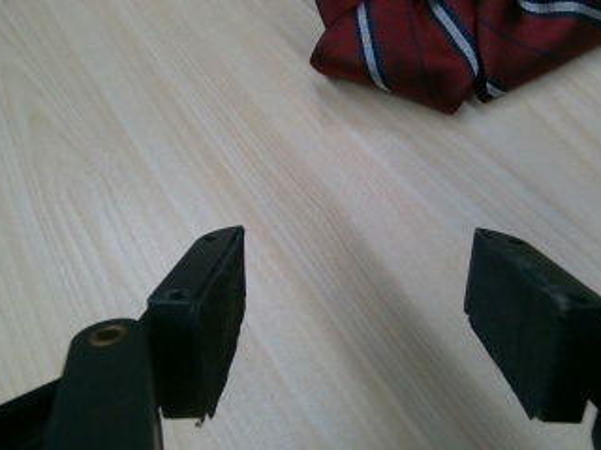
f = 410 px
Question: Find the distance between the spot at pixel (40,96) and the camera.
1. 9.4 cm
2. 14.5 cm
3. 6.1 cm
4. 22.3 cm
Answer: 4

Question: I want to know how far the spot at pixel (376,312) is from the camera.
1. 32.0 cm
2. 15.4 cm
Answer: 2

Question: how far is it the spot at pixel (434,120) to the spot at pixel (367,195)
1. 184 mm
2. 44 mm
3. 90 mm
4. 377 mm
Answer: 2

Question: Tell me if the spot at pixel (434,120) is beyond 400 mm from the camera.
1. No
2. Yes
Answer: 1

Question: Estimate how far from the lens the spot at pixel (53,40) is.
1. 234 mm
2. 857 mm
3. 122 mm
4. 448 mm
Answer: 1

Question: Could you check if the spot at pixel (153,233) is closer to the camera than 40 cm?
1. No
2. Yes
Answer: 2

